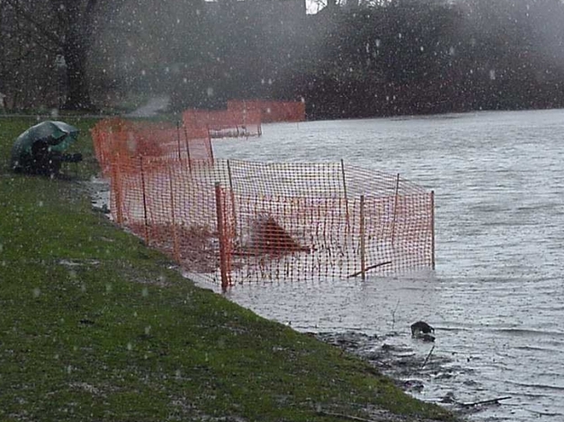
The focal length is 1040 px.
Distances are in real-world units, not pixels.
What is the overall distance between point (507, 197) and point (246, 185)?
19.5 ft

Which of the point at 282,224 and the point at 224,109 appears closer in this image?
the point at 282,224

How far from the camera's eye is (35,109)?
141ft

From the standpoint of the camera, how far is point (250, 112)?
50587 millimetres

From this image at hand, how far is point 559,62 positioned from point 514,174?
43550 millimetres

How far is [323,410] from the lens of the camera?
284 inches

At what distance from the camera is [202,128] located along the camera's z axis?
4130 cm

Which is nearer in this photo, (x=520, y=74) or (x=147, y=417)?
(x=147, y=417)

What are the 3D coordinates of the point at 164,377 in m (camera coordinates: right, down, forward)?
(-0.87, 1.23, 7.64)

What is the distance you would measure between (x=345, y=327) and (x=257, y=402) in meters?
4.02

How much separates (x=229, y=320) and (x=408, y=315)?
2.73 m

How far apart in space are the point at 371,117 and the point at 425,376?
177 feet

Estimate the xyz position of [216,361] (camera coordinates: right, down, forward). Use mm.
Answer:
(-521, 1195, 8241)

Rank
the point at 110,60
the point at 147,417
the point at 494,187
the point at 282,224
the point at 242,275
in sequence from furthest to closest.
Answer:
the point at 110,60 > the point at 494,187 > the point at 282,224 > the point at 242,275 > the point at 147,417

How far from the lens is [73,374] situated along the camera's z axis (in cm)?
746

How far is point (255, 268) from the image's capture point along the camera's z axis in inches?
575

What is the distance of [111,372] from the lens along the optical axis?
25.0 ft

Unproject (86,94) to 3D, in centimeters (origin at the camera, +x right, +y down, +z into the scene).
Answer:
(-837, -499, 4422)

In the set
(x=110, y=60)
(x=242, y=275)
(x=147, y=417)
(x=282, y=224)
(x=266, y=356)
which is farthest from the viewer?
(x=110, y=60)

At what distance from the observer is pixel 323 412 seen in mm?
7159

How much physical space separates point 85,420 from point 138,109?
155 ft

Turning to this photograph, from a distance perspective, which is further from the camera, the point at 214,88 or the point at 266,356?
the point at 214,88

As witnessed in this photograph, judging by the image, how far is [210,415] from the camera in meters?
6.86
